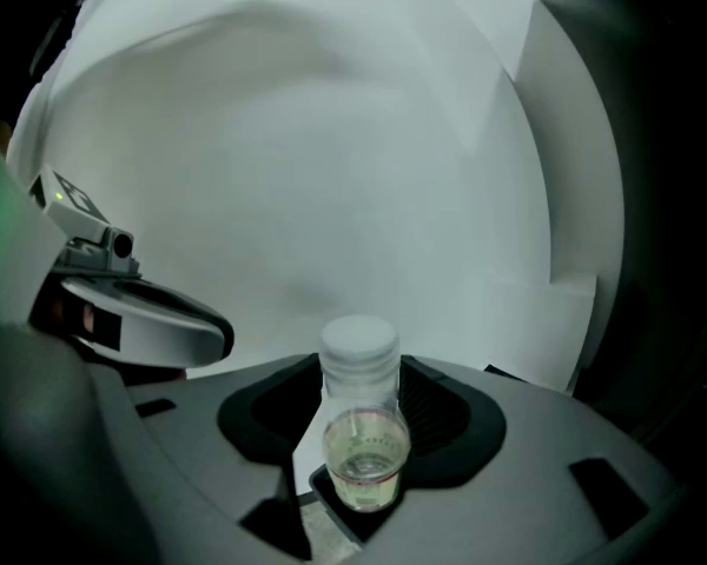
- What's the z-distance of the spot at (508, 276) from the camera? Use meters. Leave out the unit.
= 0.350
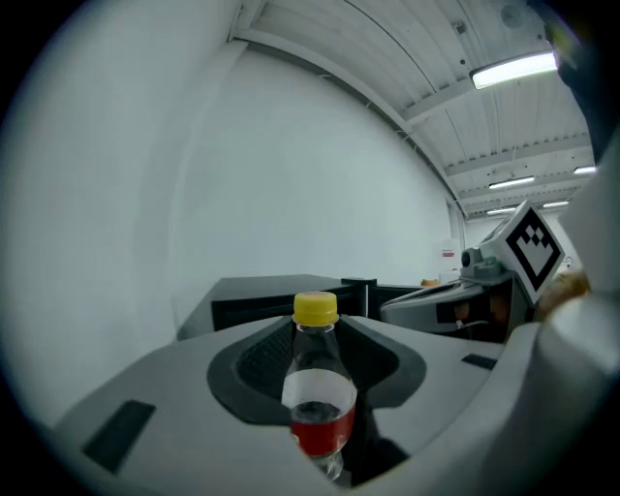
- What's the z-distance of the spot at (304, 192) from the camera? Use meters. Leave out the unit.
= 0.730
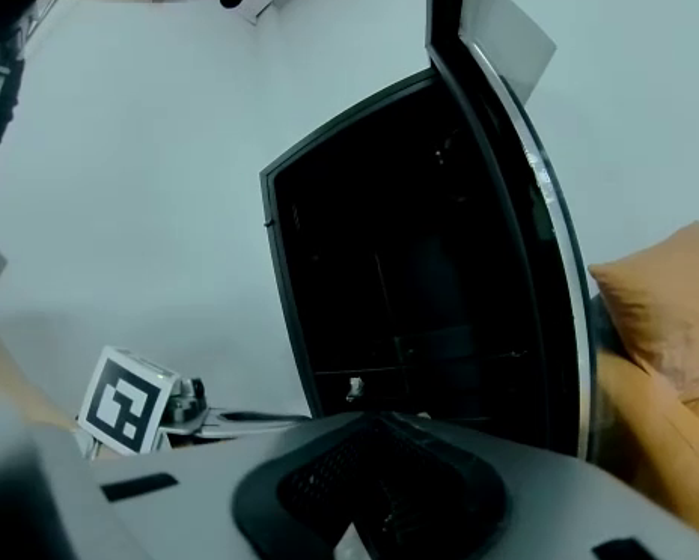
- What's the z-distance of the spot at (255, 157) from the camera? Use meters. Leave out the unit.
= 0.875
